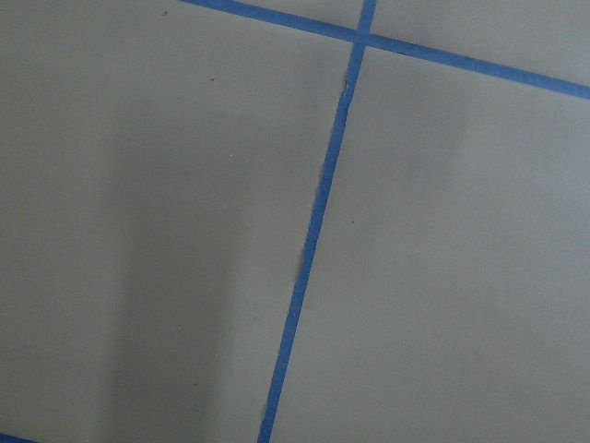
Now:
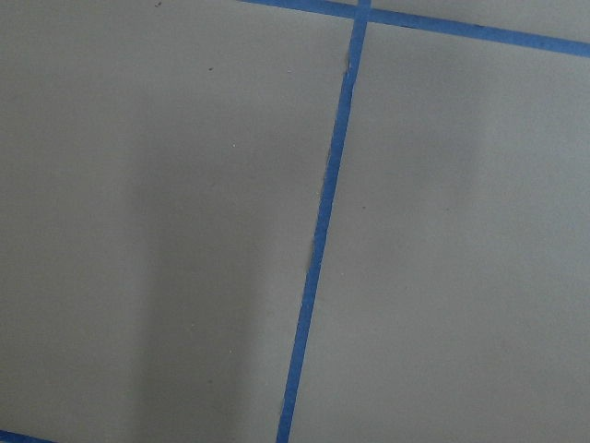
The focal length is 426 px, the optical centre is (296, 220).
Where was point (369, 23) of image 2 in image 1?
[367, 47]
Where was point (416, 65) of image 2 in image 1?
[409, 90]
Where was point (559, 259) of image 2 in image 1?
[531, 280]
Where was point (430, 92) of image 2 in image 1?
[421, 116]
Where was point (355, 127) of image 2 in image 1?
[348, 145]
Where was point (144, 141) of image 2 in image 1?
[142, 145]
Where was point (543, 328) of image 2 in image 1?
[514, 343]
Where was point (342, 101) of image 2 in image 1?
[338, 120]
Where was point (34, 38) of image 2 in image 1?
[36, 36]
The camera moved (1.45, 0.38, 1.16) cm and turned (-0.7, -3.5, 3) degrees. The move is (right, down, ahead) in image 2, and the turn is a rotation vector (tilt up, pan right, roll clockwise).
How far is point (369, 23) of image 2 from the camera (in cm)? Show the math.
In image 1: (367, 47)
Lens distortion: small
With the camera's turn undone = (367, 47) rotated by (0.7, 3.5, -3) degrees = (385, 35)
Disparity in x = 385 - 369 = 16 px
Pixels from centre = 385 - 296 = 89 px
Depth = (focal length * move right - pixels from centre * move ahead) / disparity = (426 * 1.45 - 89 * 1.16) / 16 = (617.7 - 103.24) / 16 = 514.46 / 16 = 32.2 cm
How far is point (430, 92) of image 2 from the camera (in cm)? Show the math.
In image 1: (421, 116)
Lens distortion: small
With the camera's turn undone = (421, 116) rotated by (0.7, 3.5, -3) degrees = (444, 101)
Disparity in x = 444 - 430 = 14 px
Pixels from centre = 444 - 296 = 148 px
Depth = (focal length * move right - pixels from centre * move ahead) / disparity = (426 * 1.45 - 148 * 1.16) / 14 = (617.7 - 171.68) / 14 = 446.02 / 14 = 31.9 cm
